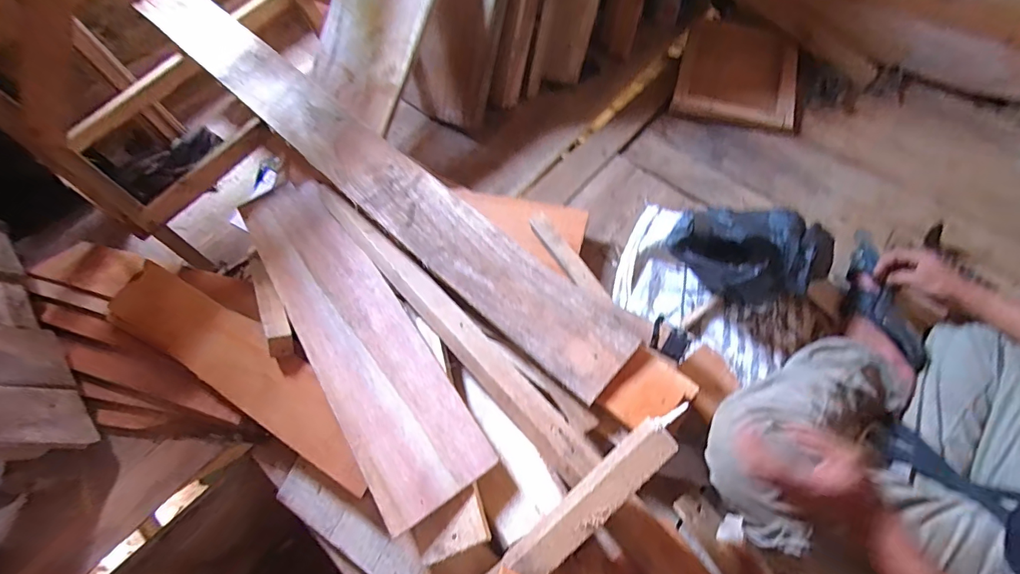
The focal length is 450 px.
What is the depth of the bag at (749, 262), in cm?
82.3
